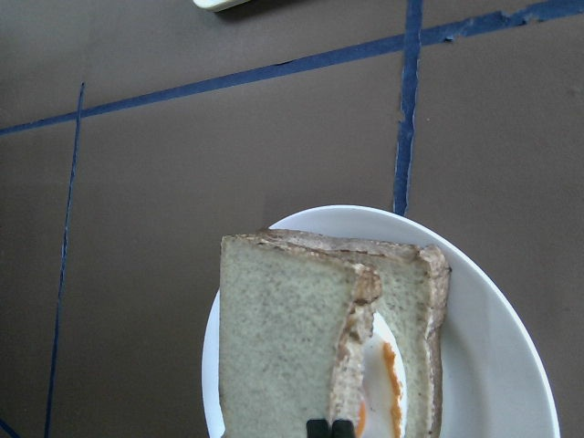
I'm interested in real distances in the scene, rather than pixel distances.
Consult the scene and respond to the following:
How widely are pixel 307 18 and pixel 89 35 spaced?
330mm

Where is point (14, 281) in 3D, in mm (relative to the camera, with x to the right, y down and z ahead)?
(-370, 85, 558)

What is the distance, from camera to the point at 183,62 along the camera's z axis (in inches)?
14.86

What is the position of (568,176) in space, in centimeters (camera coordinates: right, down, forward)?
(12.5, -1.9, 19.2)

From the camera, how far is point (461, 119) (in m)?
0.223

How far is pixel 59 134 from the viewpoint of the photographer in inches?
20.39

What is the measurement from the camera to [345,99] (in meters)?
0.269

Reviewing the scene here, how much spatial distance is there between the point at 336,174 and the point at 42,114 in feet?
1.556

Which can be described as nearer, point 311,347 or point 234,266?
point 311,347

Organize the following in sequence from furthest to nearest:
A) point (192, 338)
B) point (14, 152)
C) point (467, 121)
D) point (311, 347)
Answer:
point (14, 152), point (192, 338), point (467, 121), point (311, 347)

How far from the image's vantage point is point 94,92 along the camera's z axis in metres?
0.474

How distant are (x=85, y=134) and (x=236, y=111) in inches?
9.59

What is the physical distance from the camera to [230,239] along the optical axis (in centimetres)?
19.3

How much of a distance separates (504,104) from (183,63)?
27.5 cm

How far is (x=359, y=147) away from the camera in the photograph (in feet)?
0.850

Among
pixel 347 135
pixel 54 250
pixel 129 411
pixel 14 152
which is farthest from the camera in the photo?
pixel 14 152

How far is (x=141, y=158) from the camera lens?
403 mm

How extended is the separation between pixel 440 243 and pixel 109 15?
458 mm

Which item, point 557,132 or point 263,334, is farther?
point 557,132

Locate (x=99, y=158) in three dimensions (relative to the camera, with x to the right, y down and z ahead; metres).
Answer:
(-0.207, -0.064, 0.452)

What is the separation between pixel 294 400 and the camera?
0.534 ft

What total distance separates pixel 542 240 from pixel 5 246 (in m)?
0.650

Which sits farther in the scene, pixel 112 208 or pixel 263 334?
pixel 112 208
